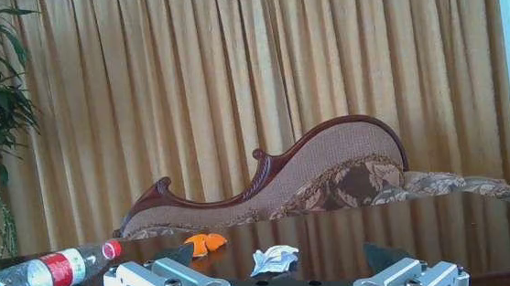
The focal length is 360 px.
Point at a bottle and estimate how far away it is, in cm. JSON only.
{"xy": [27, 283], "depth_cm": 50.6}
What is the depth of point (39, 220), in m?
2.608
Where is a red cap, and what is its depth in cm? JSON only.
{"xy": [111, 248], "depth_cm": 64.0}
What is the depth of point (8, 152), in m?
2.542
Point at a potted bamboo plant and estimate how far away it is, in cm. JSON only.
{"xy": [3, 109], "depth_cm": 197.3}
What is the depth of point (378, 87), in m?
2.537
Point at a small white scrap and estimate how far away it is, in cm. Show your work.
Pixel: (277, 258)
Opposite edges: (255, 262), (297, 256)
Span in pixels = √((297 − 255)² + (262 − 256)²) = 42 px
True span ≈ 6.2 cm
Depth = focal length × true span ÷ span in pixels = 360 × 6.2 ÷ 42 = 53.1 cm
